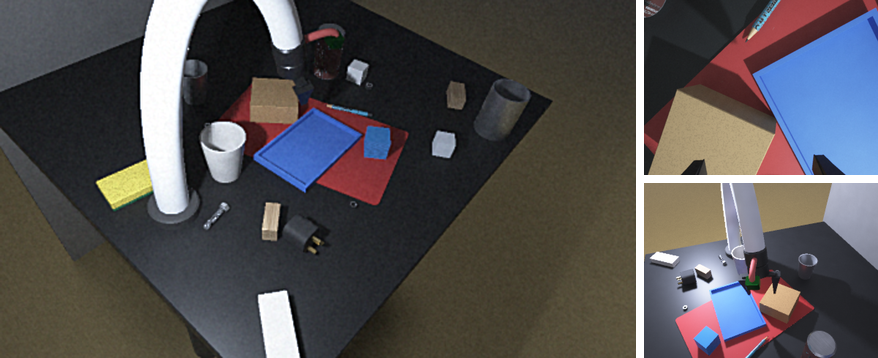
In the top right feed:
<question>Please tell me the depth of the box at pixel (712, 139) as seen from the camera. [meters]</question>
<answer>0.159 meters</answer>
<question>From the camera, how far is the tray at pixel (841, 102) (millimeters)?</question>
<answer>183 millimeters</answer>
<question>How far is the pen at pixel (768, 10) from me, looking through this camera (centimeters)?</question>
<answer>17.5 centimeters</answer>
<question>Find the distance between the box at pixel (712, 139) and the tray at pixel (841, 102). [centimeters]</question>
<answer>13.8 centimeters</answer>
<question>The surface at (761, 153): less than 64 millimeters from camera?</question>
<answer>No</answer>
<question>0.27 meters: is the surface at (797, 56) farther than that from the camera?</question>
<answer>No</answer>
